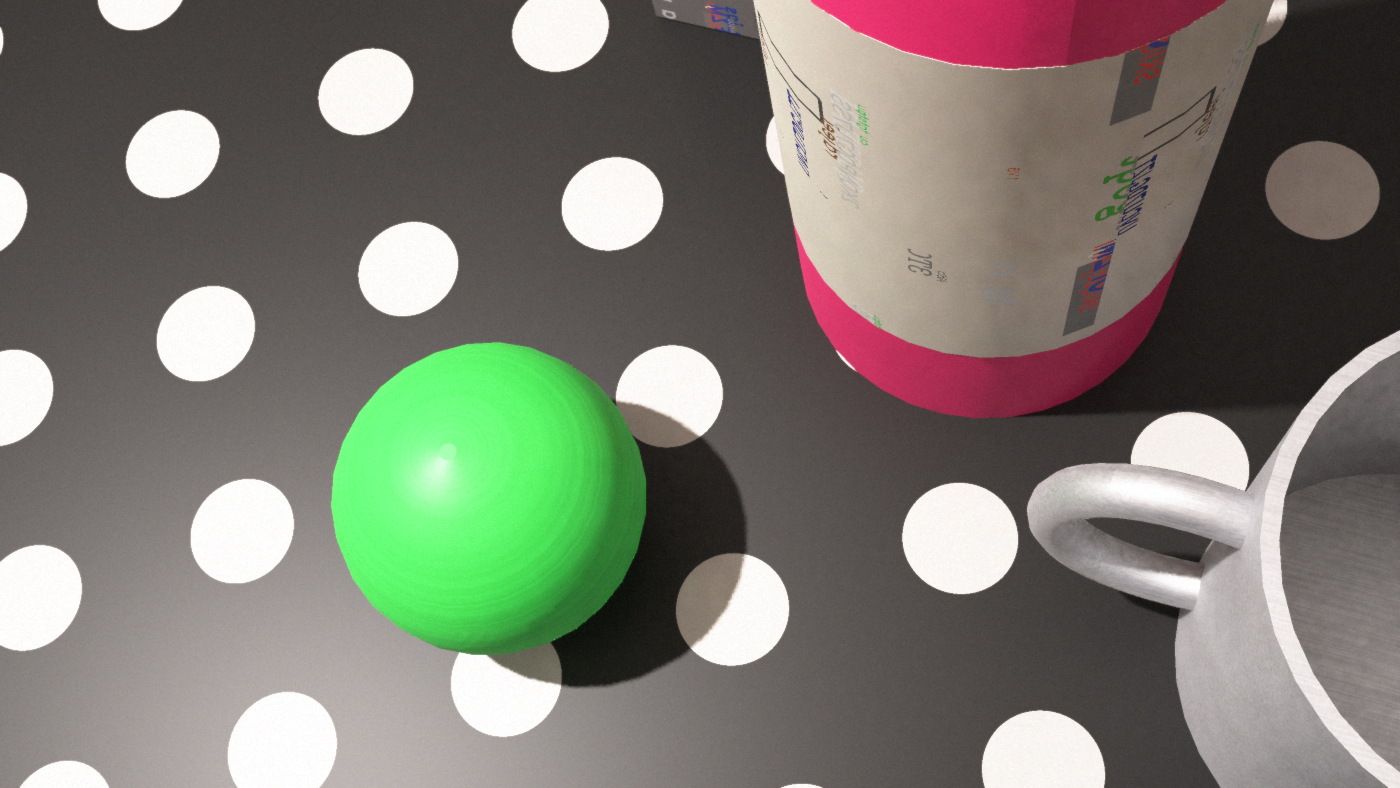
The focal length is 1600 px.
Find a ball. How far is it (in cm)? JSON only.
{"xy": [489, 499], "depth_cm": 31.0}
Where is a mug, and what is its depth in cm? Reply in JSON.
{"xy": [1239, 592], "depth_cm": 27.5}
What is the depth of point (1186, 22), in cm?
22.2
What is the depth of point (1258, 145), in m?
0.383
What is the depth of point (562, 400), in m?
0.324
